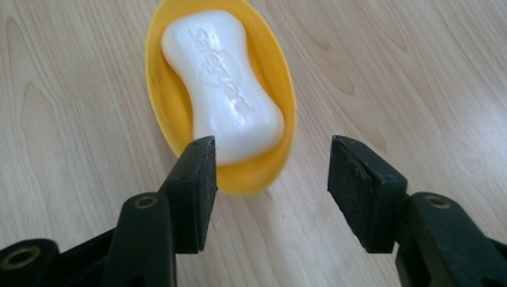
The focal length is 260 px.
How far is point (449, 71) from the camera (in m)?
0.21
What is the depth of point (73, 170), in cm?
17.6
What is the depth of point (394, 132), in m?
0.20
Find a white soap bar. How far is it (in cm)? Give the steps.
Pixel: (238, 116)
Endpoints: (189, 16), (251, 157)
Span in pixels = √((251 − 189)² + (157 − 16)²) = 154 px
Actual span ≈ 8.9 cm
Depth = focal length × actual span / span in pixels = 260 × 8.9 / 154 = 15.0 cm
